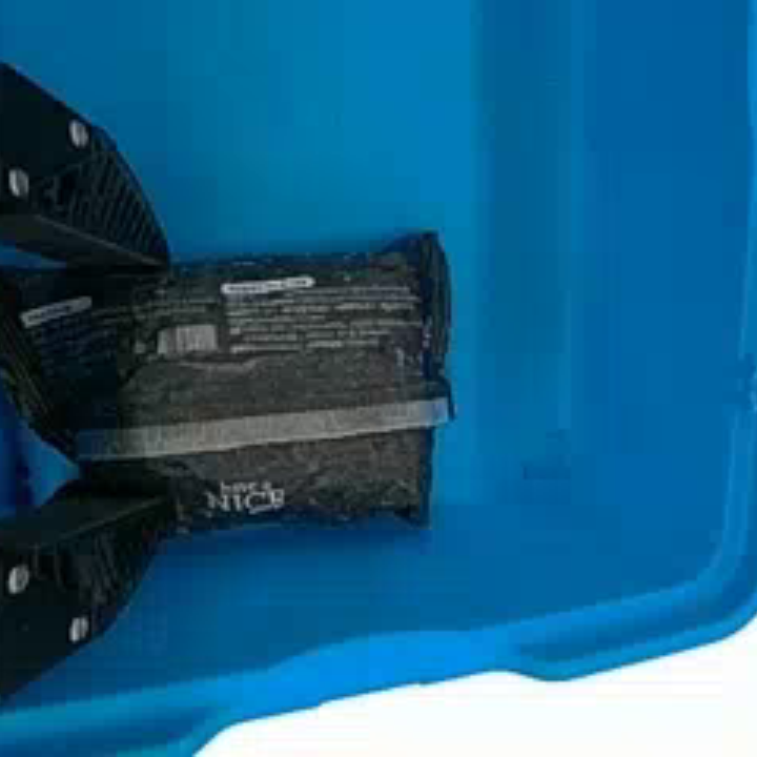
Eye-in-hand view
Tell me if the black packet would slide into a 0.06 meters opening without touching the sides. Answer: No.
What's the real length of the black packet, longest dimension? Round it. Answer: 0.11 meters.
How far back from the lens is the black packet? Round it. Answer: 0.18 meters.
